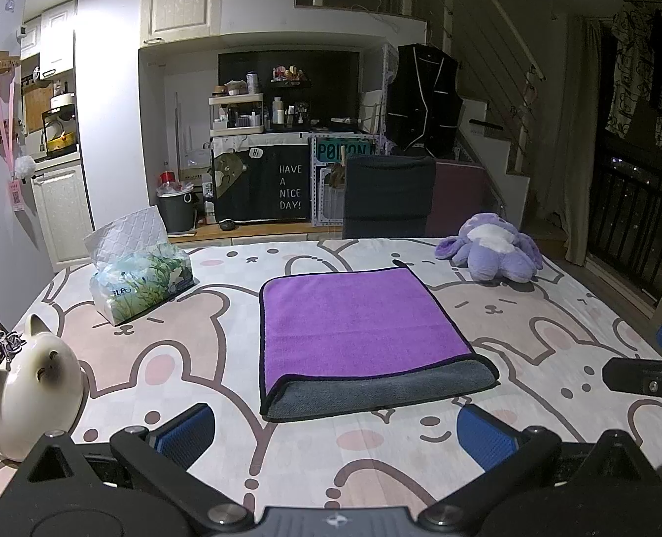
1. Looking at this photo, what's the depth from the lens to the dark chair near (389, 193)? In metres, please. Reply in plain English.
Around 1.462 m.
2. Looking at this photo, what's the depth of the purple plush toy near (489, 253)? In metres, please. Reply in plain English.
Around 0.685 m.
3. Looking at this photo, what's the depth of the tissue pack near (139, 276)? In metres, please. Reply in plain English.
Around 0.548 m.
